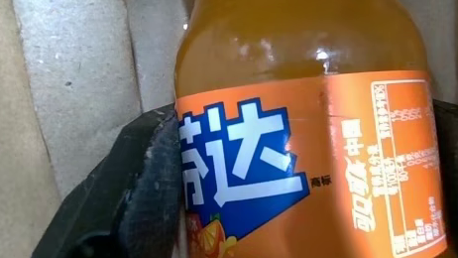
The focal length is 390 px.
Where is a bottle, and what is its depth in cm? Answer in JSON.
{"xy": [298, 97], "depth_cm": 7.1}
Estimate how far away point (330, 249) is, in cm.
6.8
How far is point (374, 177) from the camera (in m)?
0.070
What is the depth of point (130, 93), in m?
0.104
